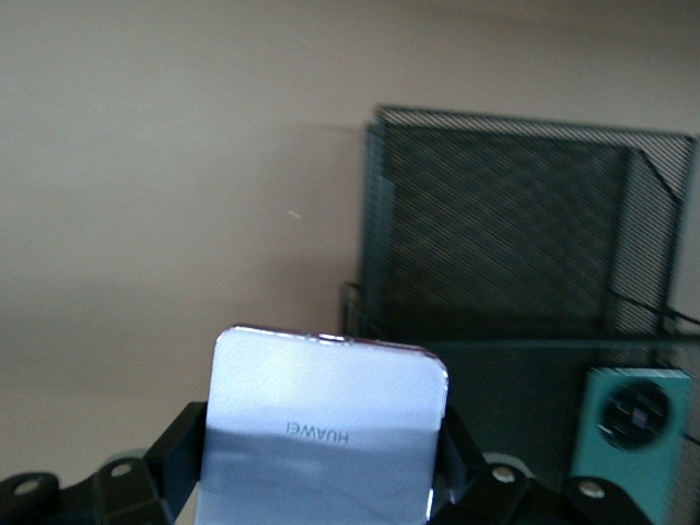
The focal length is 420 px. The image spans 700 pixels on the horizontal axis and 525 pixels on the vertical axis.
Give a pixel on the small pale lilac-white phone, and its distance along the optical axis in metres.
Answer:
(329,421), 0.129 metres

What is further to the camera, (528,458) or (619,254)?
(619,254)

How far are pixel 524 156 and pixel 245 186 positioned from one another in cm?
24.1

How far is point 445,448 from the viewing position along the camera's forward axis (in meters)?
0.130

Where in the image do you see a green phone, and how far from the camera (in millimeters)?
[632, 438], 260 millimeters

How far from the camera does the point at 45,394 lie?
35.5 centimetres

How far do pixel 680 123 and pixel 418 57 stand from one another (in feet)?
0.818

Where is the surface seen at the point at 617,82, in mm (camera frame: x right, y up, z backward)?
(233, 160, -369)

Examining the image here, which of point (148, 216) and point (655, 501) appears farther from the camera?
point (148, 216)

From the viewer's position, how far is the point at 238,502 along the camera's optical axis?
13.0cm

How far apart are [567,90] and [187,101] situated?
32.0 centimetres

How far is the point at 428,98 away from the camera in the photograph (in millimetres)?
353

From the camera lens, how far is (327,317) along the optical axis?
0.372 m

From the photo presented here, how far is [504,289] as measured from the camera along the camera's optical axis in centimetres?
38.4

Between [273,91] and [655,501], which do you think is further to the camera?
[273,91]

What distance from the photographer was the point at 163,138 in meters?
0.336

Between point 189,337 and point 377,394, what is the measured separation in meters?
0.276

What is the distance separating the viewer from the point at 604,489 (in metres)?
0.098

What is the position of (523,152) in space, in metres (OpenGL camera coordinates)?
(0.149, 0.097, -0.367)
